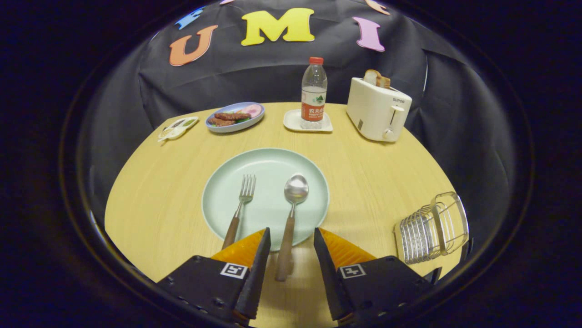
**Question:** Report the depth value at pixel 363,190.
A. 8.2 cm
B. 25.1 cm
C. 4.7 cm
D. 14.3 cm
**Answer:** B

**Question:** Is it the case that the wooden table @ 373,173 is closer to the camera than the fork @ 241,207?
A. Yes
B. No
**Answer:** B

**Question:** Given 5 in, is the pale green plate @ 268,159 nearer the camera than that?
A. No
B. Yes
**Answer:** A

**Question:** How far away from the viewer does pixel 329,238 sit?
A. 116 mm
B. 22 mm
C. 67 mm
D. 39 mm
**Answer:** A

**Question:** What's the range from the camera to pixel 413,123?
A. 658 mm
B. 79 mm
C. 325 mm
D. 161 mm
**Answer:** A

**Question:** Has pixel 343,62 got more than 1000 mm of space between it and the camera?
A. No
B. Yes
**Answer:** A

